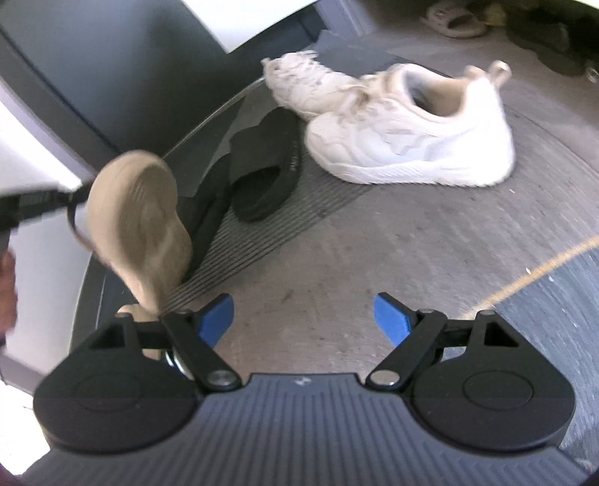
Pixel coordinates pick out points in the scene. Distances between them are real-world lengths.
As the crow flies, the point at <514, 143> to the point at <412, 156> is 14.8 cm.
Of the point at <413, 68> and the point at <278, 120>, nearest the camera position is the point at <413, 68>.
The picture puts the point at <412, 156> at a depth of 27.5 cm.
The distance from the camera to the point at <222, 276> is 40.4 cm.
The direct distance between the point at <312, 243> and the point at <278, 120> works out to 29.5 cm.
